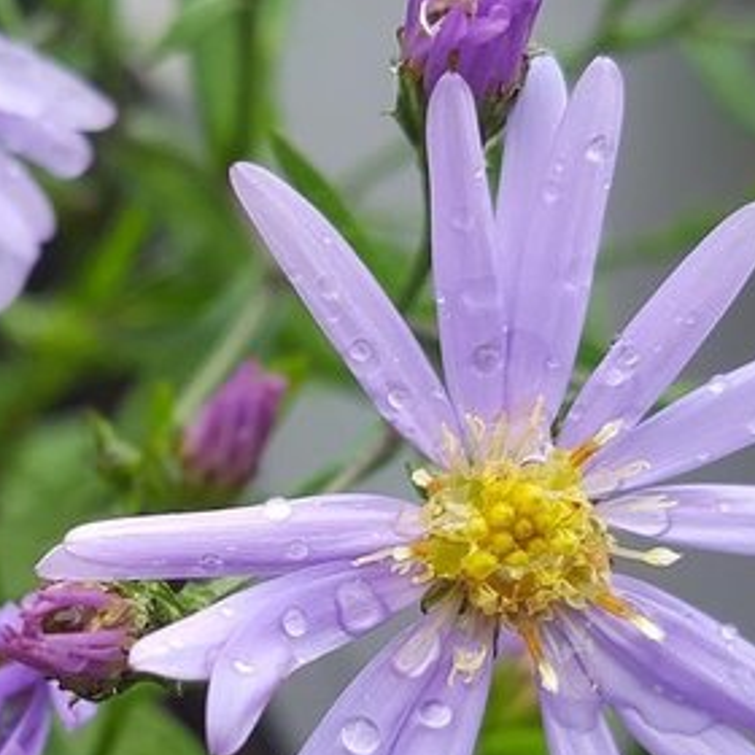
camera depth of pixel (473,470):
0.088 m
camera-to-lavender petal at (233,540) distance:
0.080 m
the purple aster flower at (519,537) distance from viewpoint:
0.087 m
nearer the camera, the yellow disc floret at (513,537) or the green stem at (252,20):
the yellow disc floret
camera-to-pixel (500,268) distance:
0.083 m
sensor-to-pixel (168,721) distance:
0.110 m
